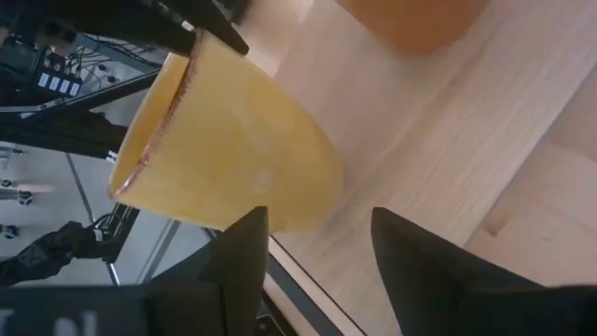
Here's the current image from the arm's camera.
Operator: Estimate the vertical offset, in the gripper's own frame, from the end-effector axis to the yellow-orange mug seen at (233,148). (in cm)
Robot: 1.8 centimetres up
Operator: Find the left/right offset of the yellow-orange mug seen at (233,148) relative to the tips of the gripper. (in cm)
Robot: 3.7 centimetres left
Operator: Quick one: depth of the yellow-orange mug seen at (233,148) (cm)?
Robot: 13.0 centimetres
